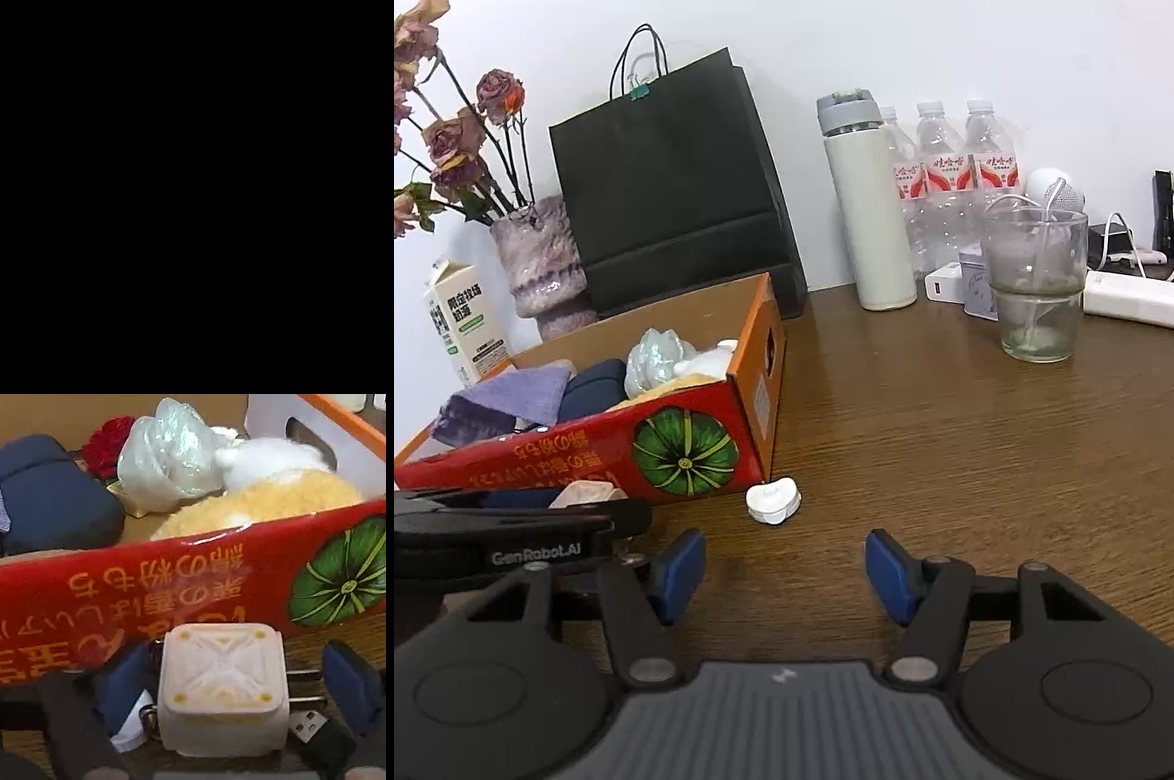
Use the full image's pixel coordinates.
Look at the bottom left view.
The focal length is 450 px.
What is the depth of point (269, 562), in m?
0.156
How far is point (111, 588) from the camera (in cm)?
14.0
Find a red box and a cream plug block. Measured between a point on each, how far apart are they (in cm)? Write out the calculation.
Red box: at (99, 611), depth ≈ 14.5 cm
Cream plug block: at (221, 688), depth ≈ 13.7 cm
Gap across the image ≈ 4.7 cm
Depth gap = 14.5 − 13.7 = 0.8 cm
Distance = √(gap across the image² + depth gap²) = √(4.7² + 0.8²) = 4.8 cm
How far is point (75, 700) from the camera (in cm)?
8.5
